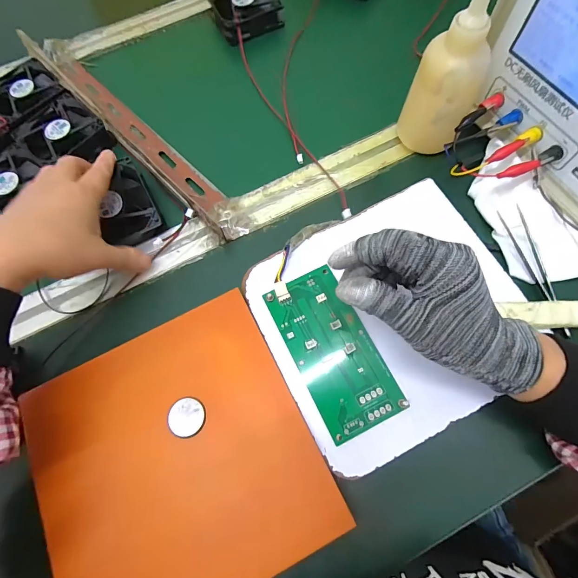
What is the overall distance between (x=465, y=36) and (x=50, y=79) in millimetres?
472

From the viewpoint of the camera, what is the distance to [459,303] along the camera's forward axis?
0.21m

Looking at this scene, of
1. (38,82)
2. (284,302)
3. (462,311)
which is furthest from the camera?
(38,82)

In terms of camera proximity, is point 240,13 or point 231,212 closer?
point 231,212

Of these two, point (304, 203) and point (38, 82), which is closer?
point (304, 203)

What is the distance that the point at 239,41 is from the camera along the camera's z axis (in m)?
0.43

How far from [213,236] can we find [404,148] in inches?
8.84

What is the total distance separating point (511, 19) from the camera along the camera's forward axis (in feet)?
0.94

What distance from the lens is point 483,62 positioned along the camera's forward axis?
28.4 cm

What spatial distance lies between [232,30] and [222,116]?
103 millimetres

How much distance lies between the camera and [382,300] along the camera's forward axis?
228 millimetres

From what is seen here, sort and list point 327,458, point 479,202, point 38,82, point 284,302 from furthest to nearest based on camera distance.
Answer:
point 38,82 > point 479,202 > point 284,302 > point 327,458

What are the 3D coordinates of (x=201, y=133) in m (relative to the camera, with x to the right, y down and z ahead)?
(-0.125, -0.223, 0.488)

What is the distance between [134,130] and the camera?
39.7 cm

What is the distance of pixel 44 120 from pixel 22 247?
0.815 feet

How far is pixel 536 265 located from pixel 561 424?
13.2cm

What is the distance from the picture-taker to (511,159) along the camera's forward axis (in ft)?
1.08

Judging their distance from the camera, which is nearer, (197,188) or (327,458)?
(327,458)

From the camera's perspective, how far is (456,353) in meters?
0.22

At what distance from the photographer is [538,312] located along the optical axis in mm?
279

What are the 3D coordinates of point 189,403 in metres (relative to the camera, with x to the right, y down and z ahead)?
(-0.078, 0.090, 0.269)

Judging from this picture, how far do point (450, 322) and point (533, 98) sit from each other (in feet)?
0.78

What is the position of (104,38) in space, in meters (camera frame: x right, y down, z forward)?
(-0.248, -0.338, 0.460)
